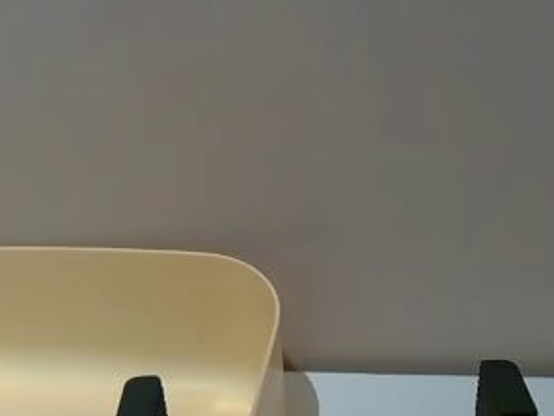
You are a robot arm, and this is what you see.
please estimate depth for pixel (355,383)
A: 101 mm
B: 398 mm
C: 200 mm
B
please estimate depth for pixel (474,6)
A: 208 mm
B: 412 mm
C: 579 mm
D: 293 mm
D
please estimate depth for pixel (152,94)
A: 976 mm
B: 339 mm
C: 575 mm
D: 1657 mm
B
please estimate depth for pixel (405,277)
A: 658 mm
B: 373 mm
B
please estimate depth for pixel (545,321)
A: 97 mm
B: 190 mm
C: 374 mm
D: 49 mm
C
